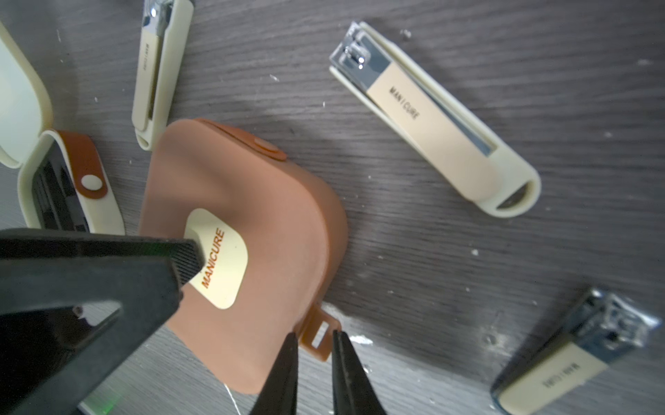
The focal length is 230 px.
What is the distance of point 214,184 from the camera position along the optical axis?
0.10 metres

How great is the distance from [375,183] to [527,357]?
0.08 metres

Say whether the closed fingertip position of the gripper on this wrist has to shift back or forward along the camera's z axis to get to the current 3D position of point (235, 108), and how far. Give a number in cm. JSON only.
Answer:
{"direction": "forward", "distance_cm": 2.9}

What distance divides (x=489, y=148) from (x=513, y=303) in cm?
5.5

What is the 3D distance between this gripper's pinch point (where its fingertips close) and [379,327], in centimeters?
2.8

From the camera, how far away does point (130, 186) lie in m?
0.17

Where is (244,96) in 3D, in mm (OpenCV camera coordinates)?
(-41, -54, 121)

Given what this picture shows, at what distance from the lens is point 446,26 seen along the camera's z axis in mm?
83

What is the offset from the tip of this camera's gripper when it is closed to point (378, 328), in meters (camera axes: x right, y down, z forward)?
(0.025, 0.002, 0.014)

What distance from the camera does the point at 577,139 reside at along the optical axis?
74 mm

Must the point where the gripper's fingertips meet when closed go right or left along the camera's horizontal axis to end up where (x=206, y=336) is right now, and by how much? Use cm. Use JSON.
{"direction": "left", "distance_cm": 5.8}

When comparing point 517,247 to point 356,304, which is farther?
point 356,304

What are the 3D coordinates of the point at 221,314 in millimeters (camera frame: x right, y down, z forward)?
(-48, 46, 108)

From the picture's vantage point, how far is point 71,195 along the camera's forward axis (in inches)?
7.56

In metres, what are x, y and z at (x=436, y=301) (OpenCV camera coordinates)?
(0.047, 0.036, 0.097)

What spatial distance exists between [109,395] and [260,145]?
0.983ft

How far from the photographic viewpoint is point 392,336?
0.351ft

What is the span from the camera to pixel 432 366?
0.10m

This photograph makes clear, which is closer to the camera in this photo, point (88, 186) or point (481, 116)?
point (481, 116)

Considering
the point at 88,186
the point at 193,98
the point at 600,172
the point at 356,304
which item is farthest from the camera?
the point at 88,186

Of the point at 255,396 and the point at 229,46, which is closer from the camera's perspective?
the point at 229,46

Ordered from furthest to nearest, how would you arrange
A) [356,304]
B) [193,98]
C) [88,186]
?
[88,186]
[193,98]
[356,304]

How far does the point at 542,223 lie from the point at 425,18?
0.262 feet

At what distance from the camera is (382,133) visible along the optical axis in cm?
9.7

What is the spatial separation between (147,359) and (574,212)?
0.28 metres

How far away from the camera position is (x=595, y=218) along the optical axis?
0.244ft

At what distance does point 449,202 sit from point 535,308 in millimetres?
46
